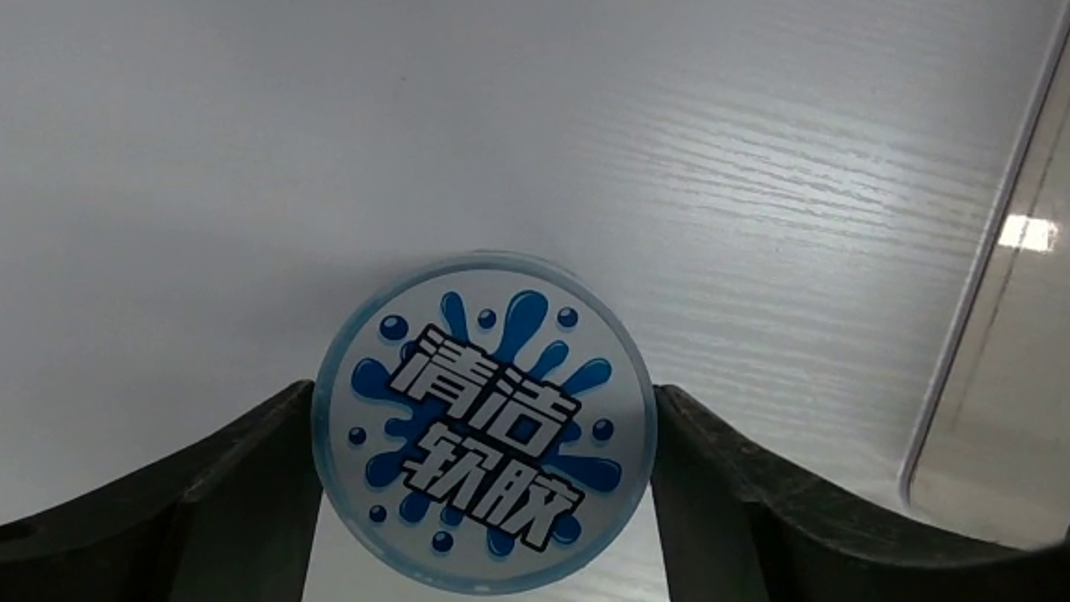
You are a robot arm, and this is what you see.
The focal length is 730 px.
Ignore everything else; how wide is the blue splash lid @ (483,402)? -> approximately 2.5 inches
How far from the camera would you say the blue splash lid @ (483,402) is? -> approximately 5.3 inches
